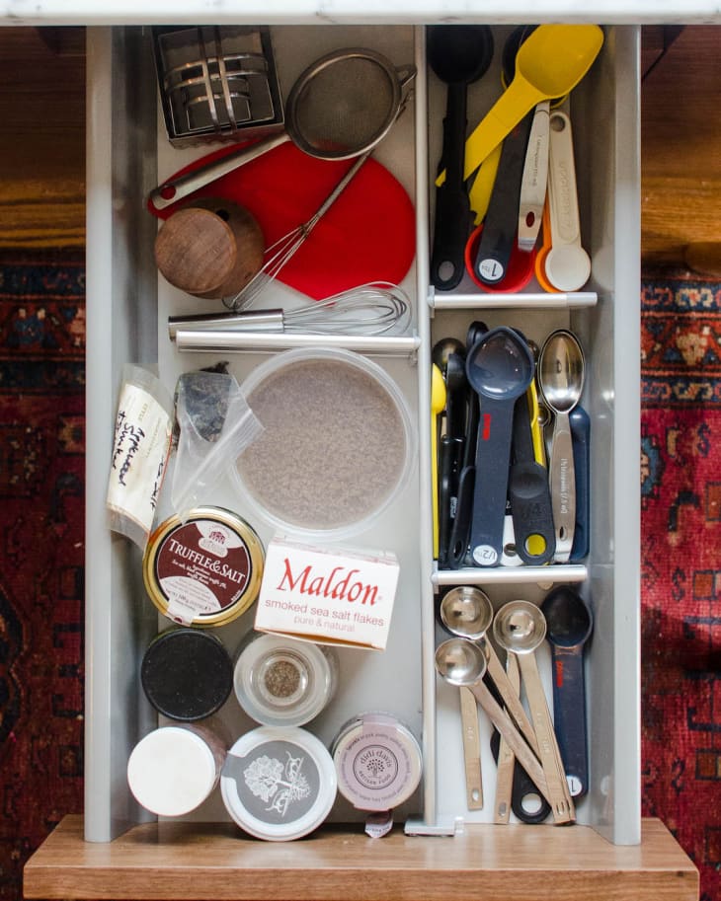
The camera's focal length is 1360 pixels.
Distance of the small plastic bag near 139,453 from the lens? I need it in cm. Roughly is fine.
=> About 81 cm from the camera.
Distance of the measuring spoon near 451,196 from the lens? I need it in cm. Roughly is fine.
=> About 85 cm from the camera.
Distance of the mesh strainer from the lens? I need it in cm. Roughly is fine.
=> About 86 cm from the camera.
Estimate the true distance between the small plastic bag near 139,453 and the measuring spoon near 451,196. I need it in cm. Roughly is fine.
=> Roughly 25 cm.
Need to know how long the measuring spoon near 451,196 is before moving on. I need it in cm. Roughly is fine.
=> Probably 17 cm.
Please, the length of the small plastic bag near 139,453? I need it in cm. Roughly is fine.
=> 10 cm, roughly.
